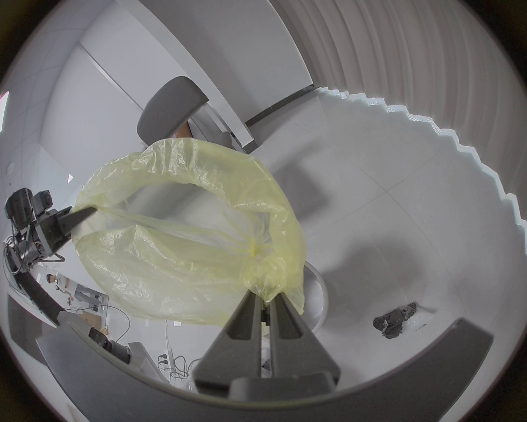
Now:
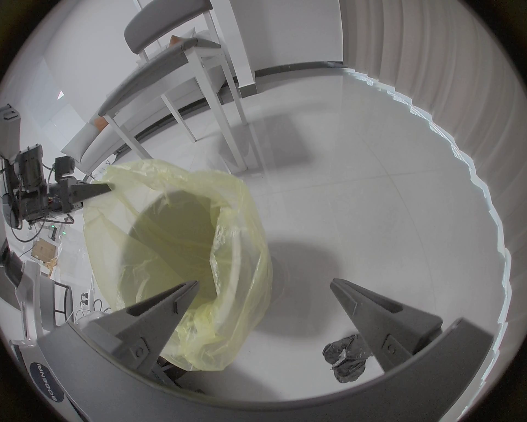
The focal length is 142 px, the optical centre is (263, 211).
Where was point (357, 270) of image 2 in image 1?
[382, 270]
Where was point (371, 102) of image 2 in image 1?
[352, 120]
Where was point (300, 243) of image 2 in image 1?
[340, 265]
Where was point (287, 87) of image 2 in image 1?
[280, 132]
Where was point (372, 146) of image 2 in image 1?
[367, 170]
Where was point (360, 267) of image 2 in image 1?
[384, 267]
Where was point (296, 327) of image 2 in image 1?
[355, 319]
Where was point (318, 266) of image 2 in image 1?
[356, 276]
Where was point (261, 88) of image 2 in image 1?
[259, 140]
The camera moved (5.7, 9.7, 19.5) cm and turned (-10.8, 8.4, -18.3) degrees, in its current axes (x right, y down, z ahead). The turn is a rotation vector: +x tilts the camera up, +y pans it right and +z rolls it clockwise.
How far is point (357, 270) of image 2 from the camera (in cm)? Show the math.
In image 1: (382, 270)
Lens distortion: too large to triangulate
Estimated depth ≈ 29.0 cm
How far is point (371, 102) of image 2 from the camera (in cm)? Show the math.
In image 1: (352, 120)
Lens distortion: too large to triangulate
Estimated depth ≈ 63.5 cm
